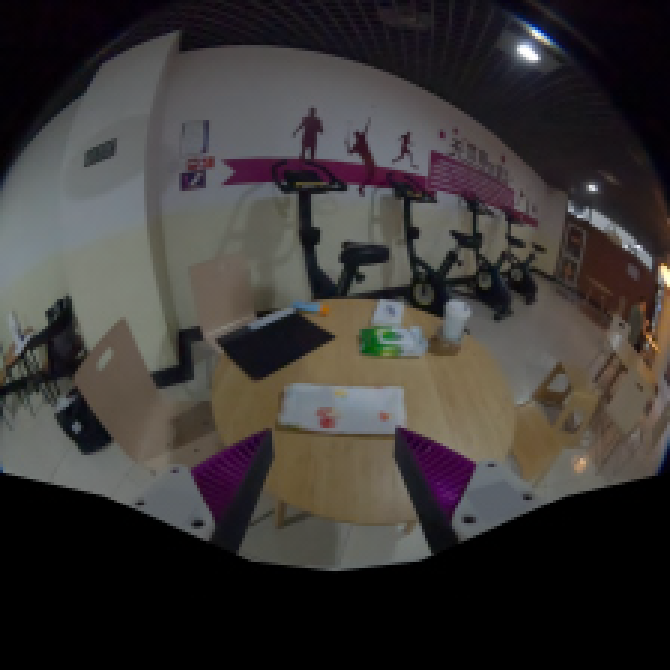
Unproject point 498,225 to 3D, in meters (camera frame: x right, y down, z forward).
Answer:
(2.869, -1.906, 3.663)

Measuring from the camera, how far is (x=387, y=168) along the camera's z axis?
88.52 inches

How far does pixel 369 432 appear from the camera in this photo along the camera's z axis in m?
0.55

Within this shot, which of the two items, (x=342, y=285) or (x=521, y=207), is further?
(x=521, y=207)

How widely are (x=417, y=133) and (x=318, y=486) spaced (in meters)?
3.17

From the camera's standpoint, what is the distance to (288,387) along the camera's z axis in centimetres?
63.8

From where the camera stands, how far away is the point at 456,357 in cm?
82.4

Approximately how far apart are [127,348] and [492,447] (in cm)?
124.8

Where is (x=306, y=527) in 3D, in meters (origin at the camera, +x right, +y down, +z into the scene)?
(-0.134, 0.907, 0.967)

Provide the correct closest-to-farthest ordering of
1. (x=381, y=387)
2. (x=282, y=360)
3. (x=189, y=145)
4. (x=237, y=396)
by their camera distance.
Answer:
(x=237, y=396)
(x=381, y=387)
(x=282, y=360)
(x=189, y=145)

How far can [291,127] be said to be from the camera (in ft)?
5.28

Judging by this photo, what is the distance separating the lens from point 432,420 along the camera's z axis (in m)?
0.60

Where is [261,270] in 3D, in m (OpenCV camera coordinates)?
(-0.652, -0.561, 2.215)

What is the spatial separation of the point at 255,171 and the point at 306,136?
54.3 cm

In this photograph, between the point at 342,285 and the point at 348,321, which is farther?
the point at 342,285

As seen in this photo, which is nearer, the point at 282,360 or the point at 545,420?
the point at 282,360

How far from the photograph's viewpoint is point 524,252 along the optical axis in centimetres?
469.9

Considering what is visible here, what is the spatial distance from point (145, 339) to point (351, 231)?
2.07 m

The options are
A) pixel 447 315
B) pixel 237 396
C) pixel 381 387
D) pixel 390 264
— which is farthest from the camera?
pixel 390 264

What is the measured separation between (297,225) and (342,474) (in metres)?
2.12

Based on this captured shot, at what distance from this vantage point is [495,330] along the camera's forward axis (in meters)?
2.74

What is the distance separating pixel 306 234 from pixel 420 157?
1833 millimetres

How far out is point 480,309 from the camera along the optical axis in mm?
3179
